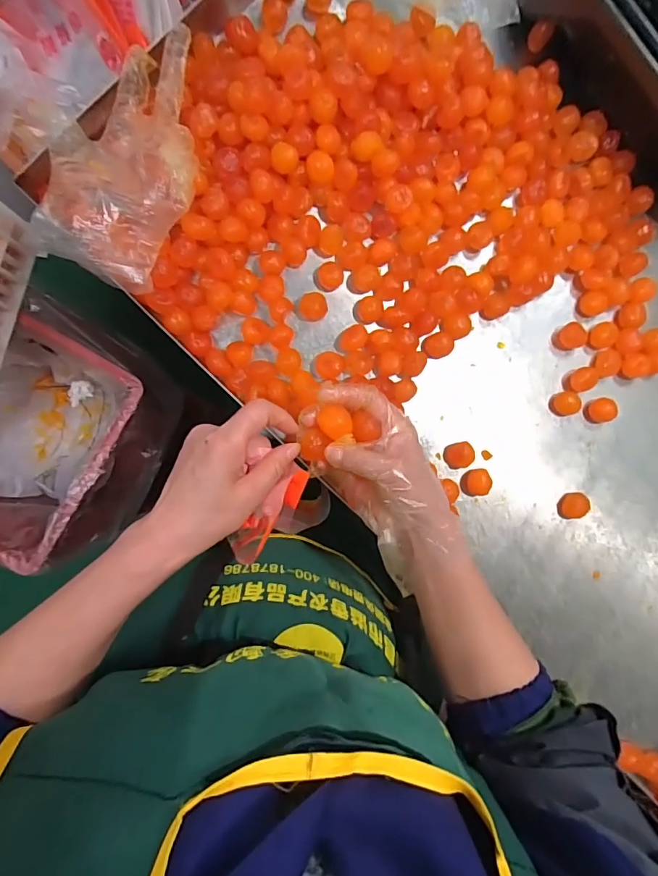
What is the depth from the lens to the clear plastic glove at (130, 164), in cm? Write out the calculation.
Edge pixels: (189, 31), (78, 263)
Real size parallel to the image plane ≈ 24.6 cm
Size in pixels = √((189 − 78)² + (263 − 31)²) = 257 px
Focal length ≈ 460 px
Distance = focal length × real size ÷ size in pixels = 460 × 24.6 ÷ 257 = 44.0 cm
